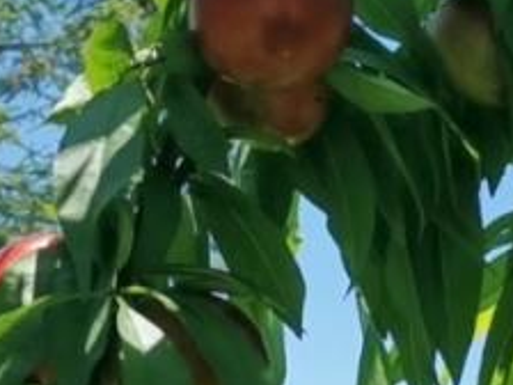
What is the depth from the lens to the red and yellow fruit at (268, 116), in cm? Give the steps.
Edge pixels: (209, 99), (328, 102)
Physical size across the view ≈ 4.1 cm
Size in pixels = √((328 - 209)² + (102 - 99)²) = 119 px
Focal length ≈ 1920 px
Depth = focal length · physical size / size in pixels = 1920 · 4.1 / 119 = 66.2 cm
